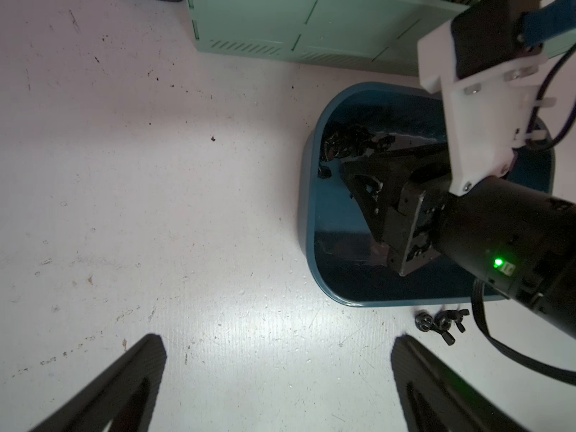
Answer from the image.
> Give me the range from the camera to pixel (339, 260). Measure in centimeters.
25.9
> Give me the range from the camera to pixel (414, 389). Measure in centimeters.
8.4
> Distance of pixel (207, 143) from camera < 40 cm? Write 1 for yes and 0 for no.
1
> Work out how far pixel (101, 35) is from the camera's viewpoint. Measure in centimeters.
18.7
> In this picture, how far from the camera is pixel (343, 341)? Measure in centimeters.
27.5
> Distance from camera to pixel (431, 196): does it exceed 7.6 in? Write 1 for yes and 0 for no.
0
